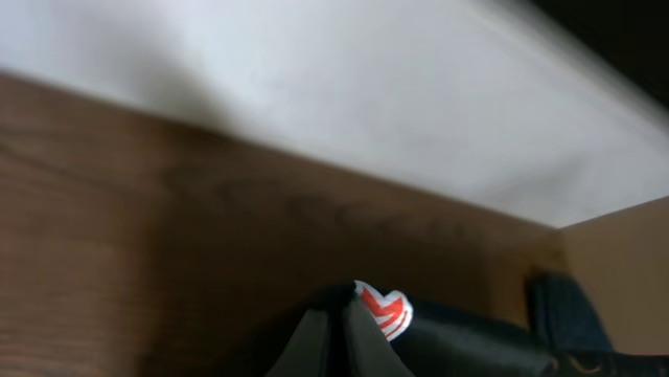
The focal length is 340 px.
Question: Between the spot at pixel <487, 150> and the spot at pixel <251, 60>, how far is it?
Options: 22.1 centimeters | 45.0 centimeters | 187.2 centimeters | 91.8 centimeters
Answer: 45.0 centimeters

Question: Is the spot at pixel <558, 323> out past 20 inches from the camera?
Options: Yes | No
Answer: Yes

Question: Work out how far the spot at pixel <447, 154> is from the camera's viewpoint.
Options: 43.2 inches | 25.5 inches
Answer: 25.5 inches

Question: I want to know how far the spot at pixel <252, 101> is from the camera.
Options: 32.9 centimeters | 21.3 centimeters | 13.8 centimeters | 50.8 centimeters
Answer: 50.8 centimeters

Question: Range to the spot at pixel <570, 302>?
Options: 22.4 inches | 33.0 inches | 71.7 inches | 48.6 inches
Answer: 33.0 inches

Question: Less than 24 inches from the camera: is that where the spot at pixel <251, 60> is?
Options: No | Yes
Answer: Yes

